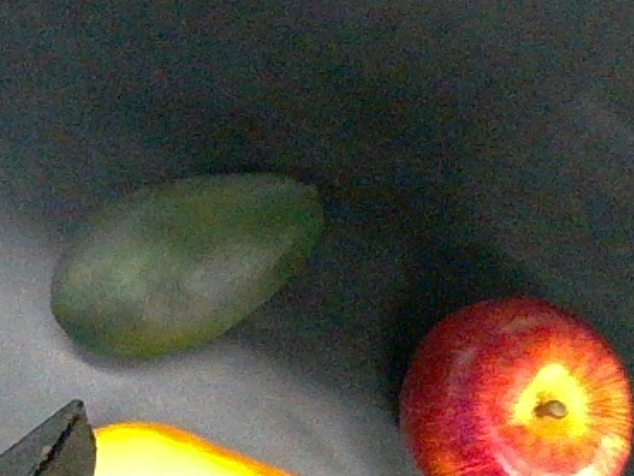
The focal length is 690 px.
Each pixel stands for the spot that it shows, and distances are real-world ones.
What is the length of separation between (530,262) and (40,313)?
21.7 cm

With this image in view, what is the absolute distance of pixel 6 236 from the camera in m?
0.270

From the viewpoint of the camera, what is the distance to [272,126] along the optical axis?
0.309 meters

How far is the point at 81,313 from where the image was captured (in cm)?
22.9

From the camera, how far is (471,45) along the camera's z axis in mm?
344

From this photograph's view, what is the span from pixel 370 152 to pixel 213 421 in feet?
0.455

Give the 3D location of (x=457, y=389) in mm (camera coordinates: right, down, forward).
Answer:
(47, 50, 226)

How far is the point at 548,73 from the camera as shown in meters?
0.351

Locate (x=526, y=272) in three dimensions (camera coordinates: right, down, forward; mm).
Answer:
(98, 16, 320)

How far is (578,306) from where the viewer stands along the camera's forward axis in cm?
32.2

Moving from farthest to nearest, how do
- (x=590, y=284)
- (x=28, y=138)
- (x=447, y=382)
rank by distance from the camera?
1. (x=590, y=284)
2. (x=28, y=138)
3. (x=447, y=382)

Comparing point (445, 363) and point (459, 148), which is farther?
point (459, 148)

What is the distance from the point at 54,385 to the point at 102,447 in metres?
0.048

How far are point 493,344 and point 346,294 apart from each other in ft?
0.262

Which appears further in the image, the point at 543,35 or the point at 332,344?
the point at 543,35

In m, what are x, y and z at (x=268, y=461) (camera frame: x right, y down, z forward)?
(-0.019, 0.089, 0.267)

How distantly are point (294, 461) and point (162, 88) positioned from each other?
0.169 meters

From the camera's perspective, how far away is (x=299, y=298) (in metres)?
0.289

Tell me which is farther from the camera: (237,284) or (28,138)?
(28,138)

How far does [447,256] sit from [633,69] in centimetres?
15.3

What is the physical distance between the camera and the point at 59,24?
0.297 m

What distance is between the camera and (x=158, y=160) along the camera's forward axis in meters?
0.292

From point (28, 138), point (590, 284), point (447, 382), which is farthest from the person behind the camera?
point (590, 284)
